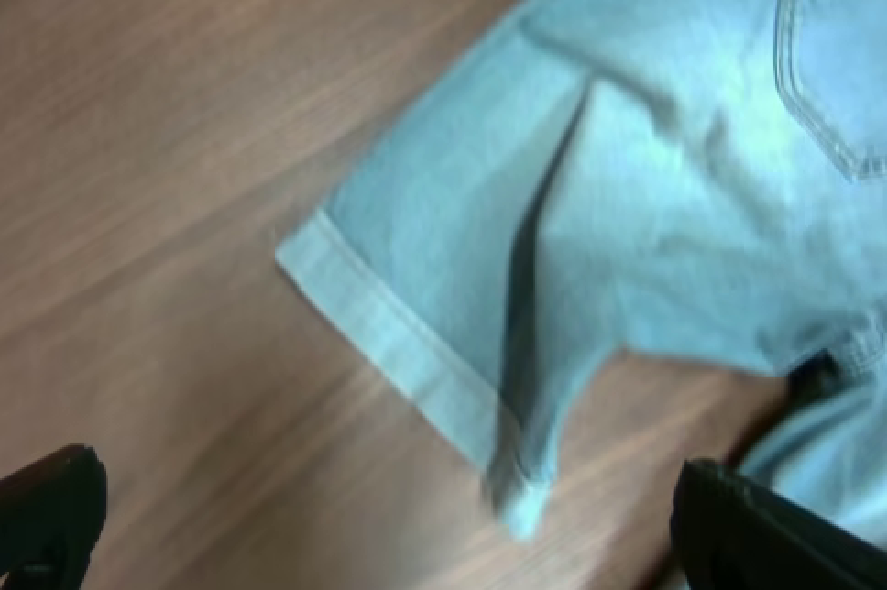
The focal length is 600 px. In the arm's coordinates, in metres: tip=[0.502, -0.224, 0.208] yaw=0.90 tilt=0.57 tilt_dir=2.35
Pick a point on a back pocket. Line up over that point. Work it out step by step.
Back pocket: at (878, 11)
Spot straight below the gripper: (358, 381)
Gap right in the image ≈ 0.299 m
Gap up in the image ≈ 0.214 m
Image right, in the arm's axes = (cos(yaw), sin(yaw)) = (cos(0.90), sin(0.90)) = (0.622, 0.783)
Image up, in the arm's axes = (-sin(yaw), cos(yaw)) = (-0.783, 0.622)
Move = gap right × image right + gap up × image up = 0.299 × (0.622, 0.783) + 0.214 × (-0.783, 0.622) = (0.018, 0.367) m
Target = tip + move = (0.502, -0.224) + (0.018, 0.367) = (0.520, 0.143) m
Length of the move = √(0.018² + 0.367²) = 0.367 m
Lined up already (within 0.02 m)? 0.367 ≥ 0.02, so no
